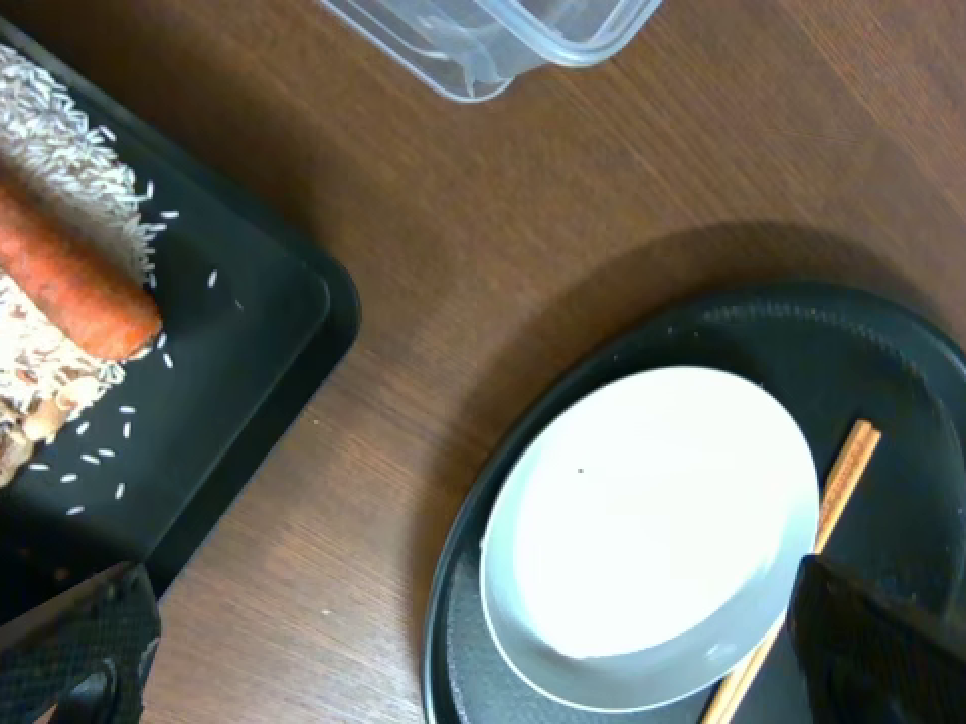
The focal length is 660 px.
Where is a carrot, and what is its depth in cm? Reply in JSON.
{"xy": [95, 302], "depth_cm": 22.7}
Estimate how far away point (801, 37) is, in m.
0.312
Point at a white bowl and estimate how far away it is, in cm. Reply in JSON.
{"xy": [653, 523], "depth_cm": 34.3}
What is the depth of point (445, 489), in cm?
31.5
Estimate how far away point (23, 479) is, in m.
0.264
